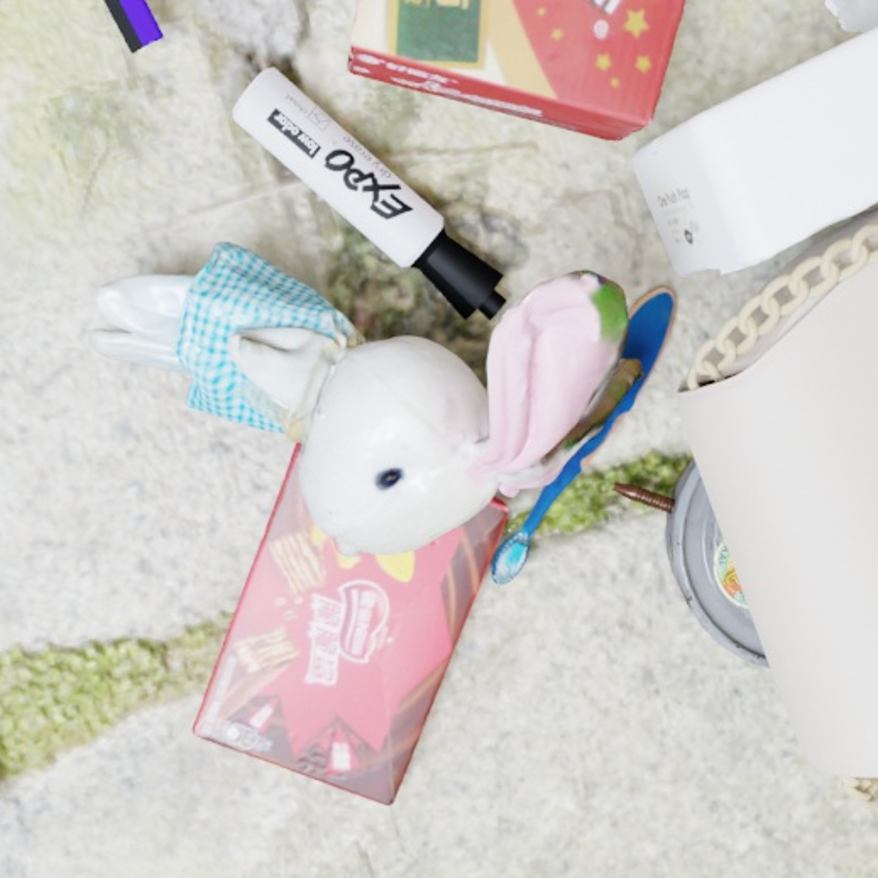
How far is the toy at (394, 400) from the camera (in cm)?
56.1
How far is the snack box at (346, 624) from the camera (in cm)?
63.0
